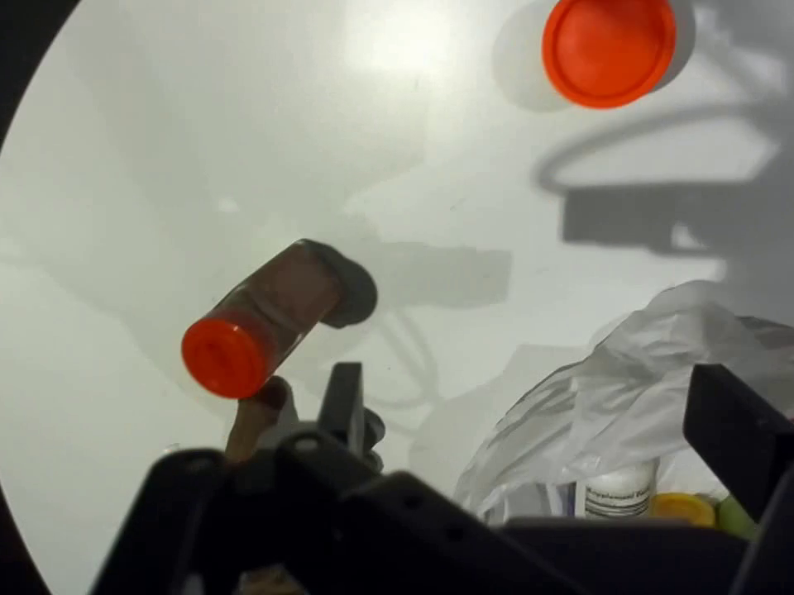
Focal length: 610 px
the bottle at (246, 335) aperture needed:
4.1 cm
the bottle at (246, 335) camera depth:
27.8 cm
